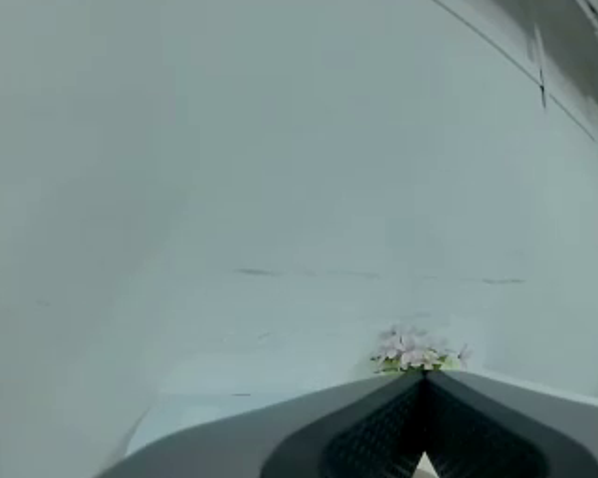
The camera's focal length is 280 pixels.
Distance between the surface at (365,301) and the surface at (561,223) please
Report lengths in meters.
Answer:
1.100 meters
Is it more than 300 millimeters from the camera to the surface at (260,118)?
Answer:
yes
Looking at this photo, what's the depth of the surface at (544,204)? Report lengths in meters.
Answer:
0.886 meters or so.
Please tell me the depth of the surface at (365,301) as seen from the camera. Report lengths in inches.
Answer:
About 25.7 inches from the camera.
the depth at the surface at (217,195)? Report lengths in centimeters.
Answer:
Depth: 59.3 centimeters.
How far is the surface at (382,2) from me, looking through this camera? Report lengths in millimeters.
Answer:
733 millimeters from the camera.
